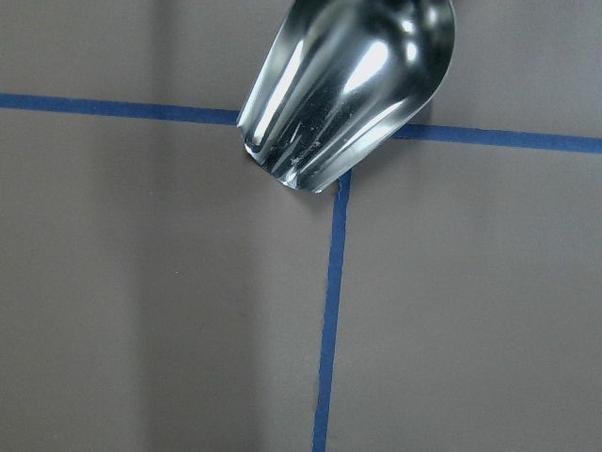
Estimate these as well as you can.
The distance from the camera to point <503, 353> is 31.4 cm.
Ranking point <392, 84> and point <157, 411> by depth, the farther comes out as point <157, 411>.
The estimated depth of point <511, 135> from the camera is 29.4 cm.
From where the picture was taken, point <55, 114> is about 30.2 cm away.
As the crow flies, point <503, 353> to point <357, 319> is 10.8 cm.
